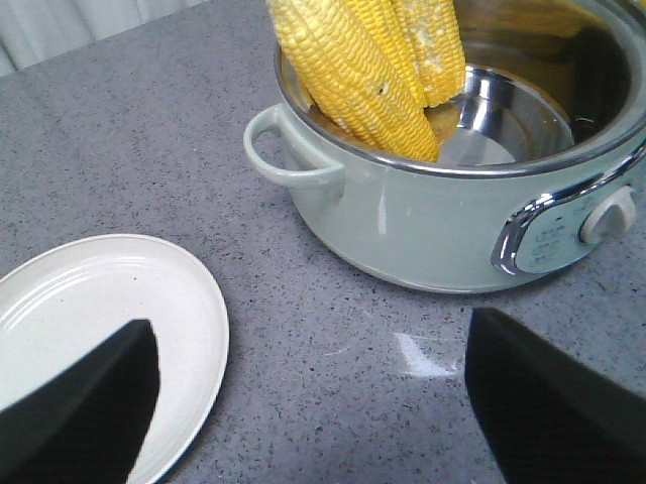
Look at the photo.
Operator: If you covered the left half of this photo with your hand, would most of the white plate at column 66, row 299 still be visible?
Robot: no
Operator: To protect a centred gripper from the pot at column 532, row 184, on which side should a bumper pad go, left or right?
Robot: right
